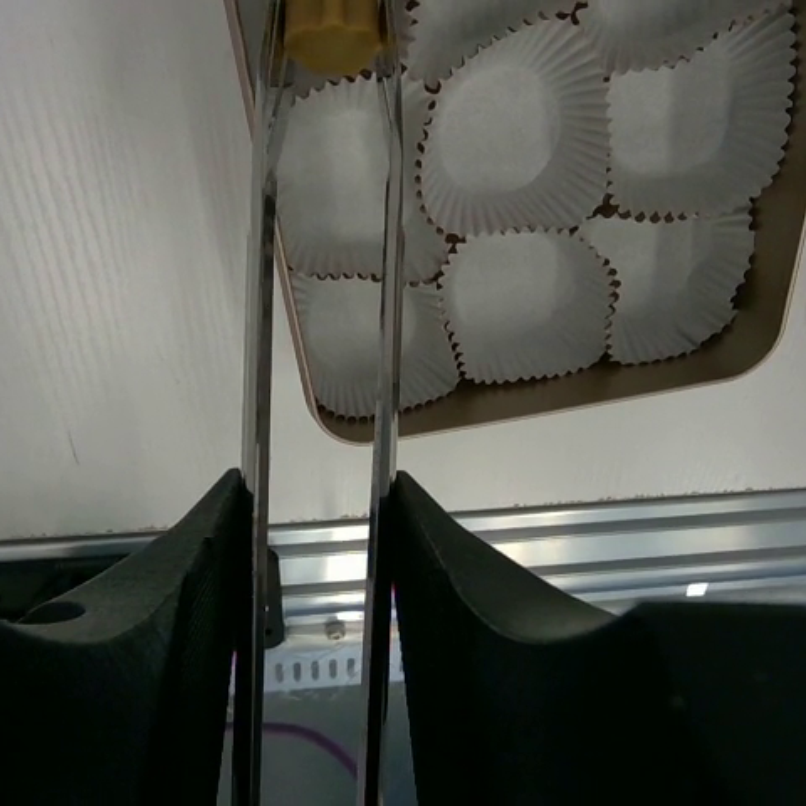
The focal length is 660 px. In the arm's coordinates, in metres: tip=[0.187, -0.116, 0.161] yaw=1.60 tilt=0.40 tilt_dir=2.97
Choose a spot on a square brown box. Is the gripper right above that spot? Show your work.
Square brown box: pixel (741, 348)
Going straight down, the gripper lands at: (290, 303)
Error right in the picture ≈ 0.180 m
Error up in the picture ≈ -0.015 m
Picture right, in the arm's axes = (cos(yaw), sin(yaw)) = (cos(1.60), sin(1.60)) = (-0.029, 1.000)
Picture up, in the arm's axes = (-sin(yaw), cos(yaw)) = (-1.000, -0.029)
Move = error right × picture right + error up × picture up = 0.180 × (-0.029, 1.000) + (-0.015) × (-1.000, -0.029) = (0.010, 0.180) m
Goal = tip + move = (0.187, -0.116) + (0.010, 0.180) = (0.197, 0.064) m
Distance to move = √(0.010² + 0.180²) = 0.180 m
Lined up (within 0.02 m)? 0.180 ≥ 0.02, so no
